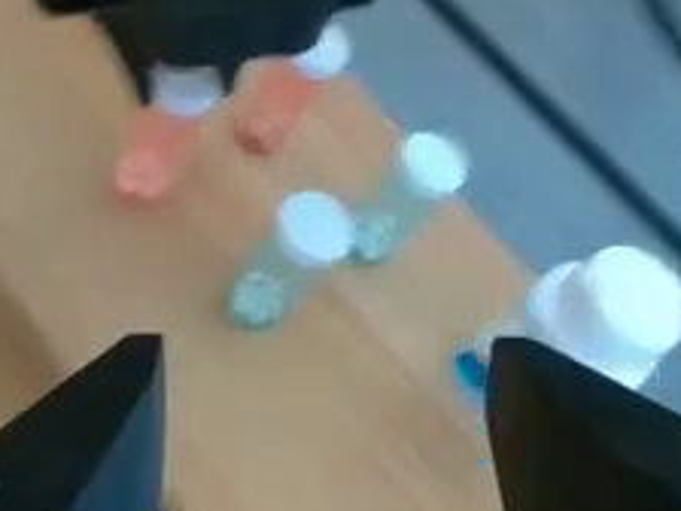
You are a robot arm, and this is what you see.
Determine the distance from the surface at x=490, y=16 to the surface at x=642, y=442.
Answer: 2019 mm
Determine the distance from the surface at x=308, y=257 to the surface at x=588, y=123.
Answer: 1737 mm
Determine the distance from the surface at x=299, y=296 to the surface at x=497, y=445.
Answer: 256 mm
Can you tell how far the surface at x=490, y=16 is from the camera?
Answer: 2020 mm
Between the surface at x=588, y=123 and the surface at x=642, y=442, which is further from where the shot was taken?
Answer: The surface at x=588, y=123
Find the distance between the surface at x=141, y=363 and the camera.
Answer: 96 mm
